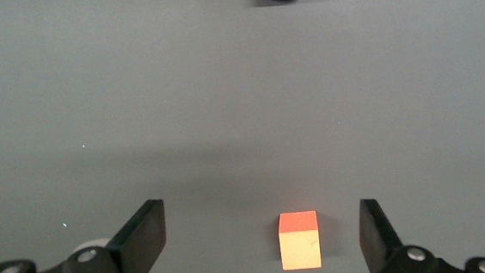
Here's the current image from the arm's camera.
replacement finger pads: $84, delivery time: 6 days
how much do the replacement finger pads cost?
the replacement finger pads cost $84.

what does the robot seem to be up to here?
probably picking up a small block

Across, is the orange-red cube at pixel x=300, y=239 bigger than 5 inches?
no

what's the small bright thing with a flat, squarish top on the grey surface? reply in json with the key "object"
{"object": "block"}

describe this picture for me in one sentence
a wrist camera looks down at a plain grey surface, with two dark gripper fingers at the bottom and a small orange block sitting between them.

